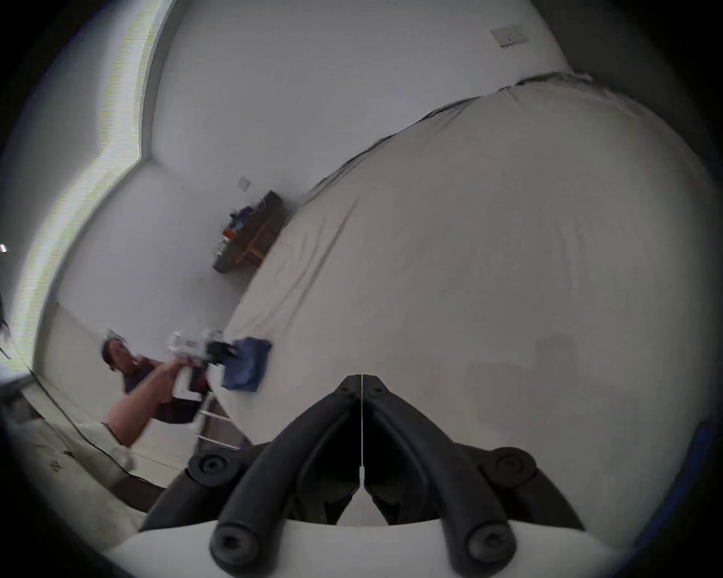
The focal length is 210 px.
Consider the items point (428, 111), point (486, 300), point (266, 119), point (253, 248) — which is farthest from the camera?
point (253, 248)

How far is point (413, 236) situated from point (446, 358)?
26.1 centimetres

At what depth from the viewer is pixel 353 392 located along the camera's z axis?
0.090m

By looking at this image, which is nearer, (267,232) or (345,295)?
(345,295)

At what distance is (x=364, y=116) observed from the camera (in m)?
0.963

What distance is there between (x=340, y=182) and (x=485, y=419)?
1.173m

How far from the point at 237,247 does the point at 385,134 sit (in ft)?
4.305

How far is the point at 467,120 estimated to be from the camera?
57.6cm

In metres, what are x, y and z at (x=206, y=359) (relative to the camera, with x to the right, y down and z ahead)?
(-0.440, 0.198, 0.485)

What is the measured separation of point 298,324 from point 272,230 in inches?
57.55

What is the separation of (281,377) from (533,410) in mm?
478

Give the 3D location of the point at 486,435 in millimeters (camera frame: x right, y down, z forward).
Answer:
(132, 154, 166)

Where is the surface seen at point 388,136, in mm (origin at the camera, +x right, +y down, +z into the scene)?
(156, -899, 1040)

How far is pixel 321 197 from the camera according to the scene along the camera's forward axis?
3.757ft

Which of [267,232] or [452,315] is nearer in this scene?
[452,315]

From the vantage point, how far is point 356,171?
1007 millimetres

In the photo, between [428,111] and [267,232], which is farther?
[267,232]

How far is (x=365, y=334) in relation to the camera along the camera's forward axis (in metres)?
0.365

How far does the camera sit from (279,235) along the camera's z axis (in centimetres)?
131.4

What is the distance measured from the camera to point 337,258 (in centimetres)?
58.1

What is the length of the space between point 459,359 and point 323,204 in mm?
991

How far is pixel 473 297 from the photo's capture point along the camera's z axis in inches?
10.58

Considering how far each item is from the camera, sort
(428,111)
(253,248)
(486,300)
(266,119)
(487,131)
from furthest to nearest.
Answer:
1. (253,248)
2. (266,119)
3. (428,111)
4. (487,131)
5. (486,300)
